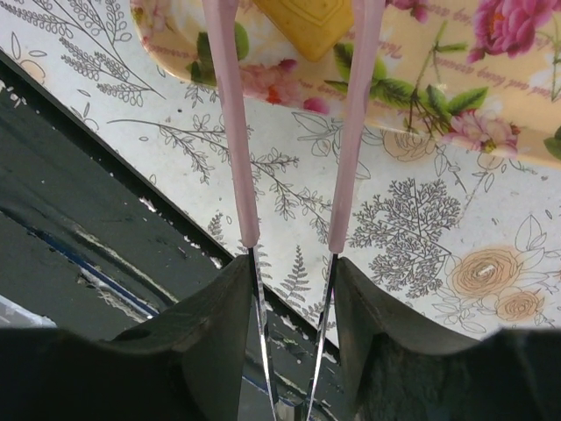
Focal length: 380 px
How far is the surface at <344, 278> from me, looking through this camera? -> 0.11 m
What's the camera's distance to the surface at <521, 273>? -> 0.22 m
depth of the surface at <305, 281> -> 0.23 m
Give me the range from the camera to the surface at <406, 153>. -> 0.18 m
